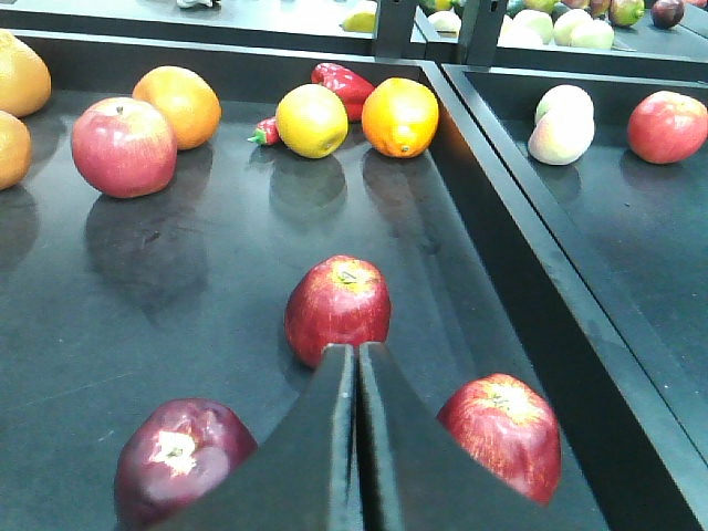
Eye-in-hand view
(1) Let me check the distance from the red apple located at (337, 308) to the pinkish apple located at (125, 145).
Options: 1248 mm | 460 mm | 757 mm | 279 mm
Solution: 279 mm
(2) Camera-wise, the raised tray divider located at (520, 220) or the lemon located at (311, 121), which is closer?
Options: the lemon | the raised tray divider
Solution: the raised tray divider
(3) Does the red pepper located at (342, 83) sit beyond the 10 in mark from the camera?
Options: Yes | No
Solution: Yes
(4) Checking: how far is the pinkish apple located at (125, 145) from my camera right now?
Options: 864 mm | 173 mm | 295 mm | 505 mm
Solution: 505 mm
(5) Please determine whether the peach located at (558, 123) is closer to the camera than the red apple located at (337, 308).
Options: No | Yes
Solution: No
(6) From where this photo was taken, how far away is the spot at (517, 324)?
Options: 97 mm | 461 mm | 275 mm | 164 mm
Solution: 461 mm
